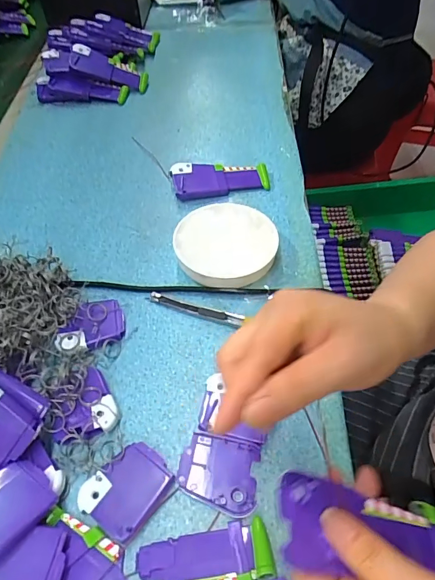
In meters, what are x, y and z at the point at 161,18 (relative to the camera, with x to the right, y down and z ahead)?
(-0.116, -0.563, 0.851)

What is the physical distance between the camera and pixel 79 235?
0.472m

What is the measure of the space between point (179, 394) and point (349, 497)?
158 millimetres

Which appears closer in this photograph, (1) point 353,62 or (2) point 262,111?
(2) point 262,111

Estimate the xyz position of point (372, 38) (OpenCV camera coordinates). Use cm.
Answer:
(27.1, -43.9, 71.6)

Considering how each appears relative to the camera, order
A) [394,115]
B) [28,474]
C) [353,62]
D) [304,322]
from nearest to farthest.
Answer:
1. [304,322]
2. [28,474]
3. [353,62]
4. [394,115]

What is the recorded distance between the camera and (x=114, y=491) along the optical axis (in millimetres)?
301

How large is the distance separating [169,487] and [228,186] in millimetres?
340

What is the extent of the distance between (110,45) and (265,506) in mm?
697

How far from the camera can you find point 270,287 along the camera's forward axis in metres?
0.407

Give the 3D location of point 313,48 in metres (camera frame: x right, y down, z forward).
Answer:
(0.169, -0.426, 0.724)

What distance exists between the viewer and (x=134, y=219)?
19.03 inches

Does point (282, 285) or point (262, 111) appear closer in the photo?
point (282, 285)

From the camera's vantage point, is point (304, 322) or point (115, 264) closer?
point (304, 322)

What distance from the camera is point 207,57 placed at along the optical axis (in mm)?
724

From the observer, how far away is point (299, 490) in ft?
0.829

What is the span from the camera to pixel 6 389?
29.9cm

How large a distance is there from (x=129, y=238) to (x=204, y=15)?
589mm

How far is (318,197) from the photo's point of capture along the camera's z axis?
2.751 ft

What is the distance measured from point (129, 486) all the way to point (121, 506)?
1.4cm

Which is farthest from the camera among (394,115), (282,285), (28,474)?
(394,115)

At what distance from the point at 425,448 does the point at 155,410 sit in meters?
0.239

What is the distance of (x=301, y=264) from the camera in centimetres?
43.5
